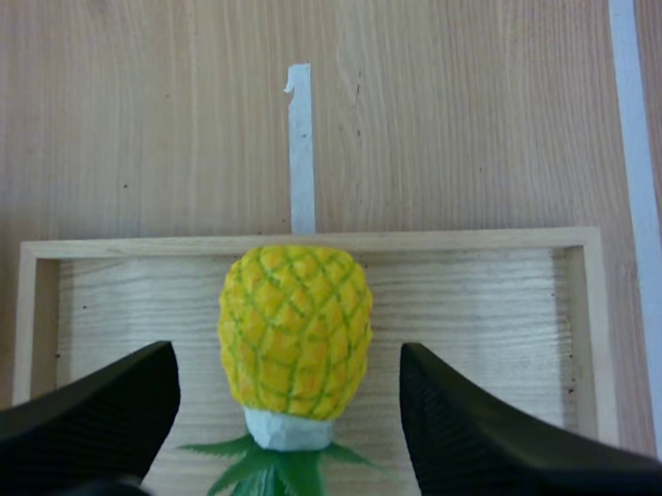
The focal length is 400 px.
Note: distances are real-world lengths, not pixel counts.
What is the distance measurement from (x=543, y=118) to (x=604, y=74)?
0.122 ft

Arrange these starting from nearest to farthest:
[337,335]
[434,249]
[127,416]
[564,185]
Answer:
[127,416] < [337,335] < [434,249] < [564,185]

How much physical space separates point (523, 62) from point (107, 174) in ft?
0.733

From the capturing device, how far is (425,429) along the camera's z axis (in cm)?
9.2

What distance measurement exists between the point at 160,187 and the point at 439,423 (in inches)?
7.17

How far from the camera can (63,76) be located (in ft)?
0.715

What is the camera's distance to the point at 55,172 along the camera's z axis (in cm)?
21.4

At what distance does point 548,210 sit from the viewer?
19.4cm

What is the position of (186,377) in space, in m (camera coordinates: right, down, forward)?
(-0.070, 0.060, 0.191)

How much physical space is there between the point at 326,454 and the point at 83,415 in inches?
3.61

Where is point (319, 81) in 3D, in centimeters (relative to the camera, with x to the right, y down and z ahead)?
(-0.7, -8.9, 20.7)

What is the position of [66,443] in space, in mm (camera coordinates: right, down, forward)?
(-48, 34, 71)

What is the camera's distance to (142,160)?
0.211 m

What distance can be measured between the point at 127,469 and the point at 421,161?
17.1 cm

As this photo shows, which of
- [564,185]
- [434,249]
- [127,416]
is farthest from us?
[564,185]

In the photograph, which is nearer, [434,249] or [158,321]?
[434,249]

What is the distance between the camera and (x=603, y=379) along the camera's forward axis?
0.538ft

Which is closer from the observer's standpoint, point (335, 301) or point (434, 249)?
point (335, 301)

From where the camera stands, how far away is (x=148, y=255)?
0.197 meters

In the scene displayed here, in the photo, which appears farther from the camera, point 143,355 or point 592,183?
point 592,183

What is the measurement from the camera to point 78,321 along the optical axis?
0.647 feet

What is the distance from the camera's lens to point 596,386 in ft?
0.541

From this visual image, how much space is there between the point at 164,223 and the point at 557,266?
19.3 cm
